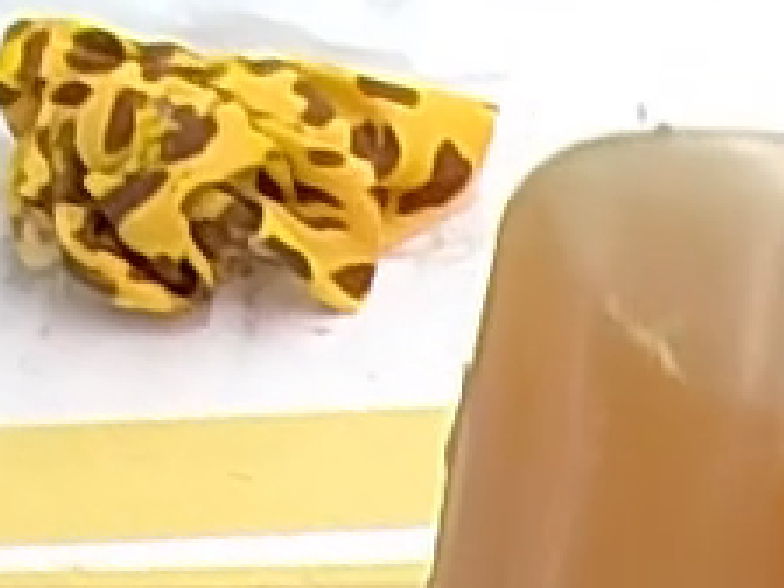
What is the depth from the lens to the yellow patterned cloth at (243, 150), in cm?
46.4
